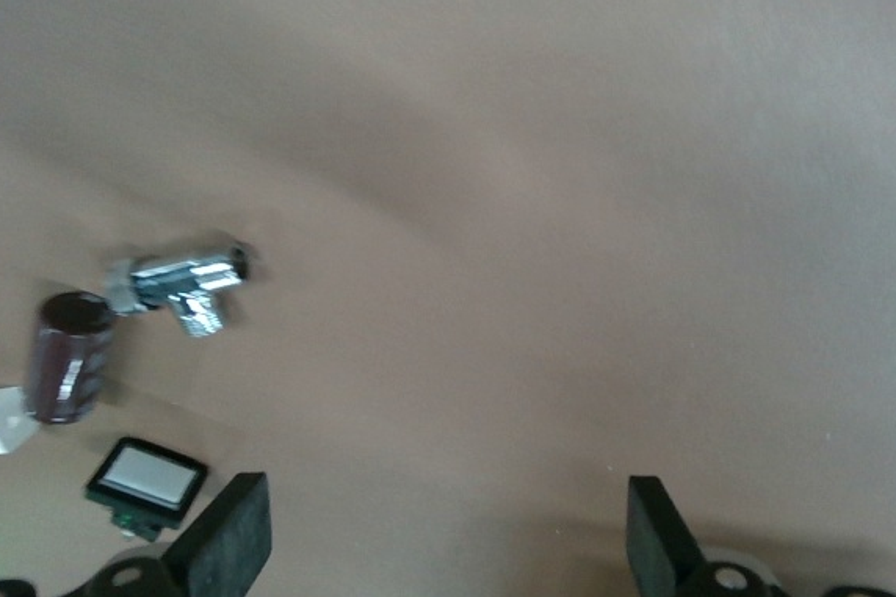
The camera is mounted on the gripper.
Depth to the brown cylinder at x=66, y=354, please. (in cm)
26.9 centimeters
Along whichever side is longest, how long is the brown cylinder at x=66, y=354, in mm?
66 millimeters
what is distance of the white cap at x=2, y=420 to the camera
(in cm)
30.3 centimeters
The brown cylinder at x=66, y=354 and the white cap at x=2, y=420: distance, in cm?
7.6 centimeters
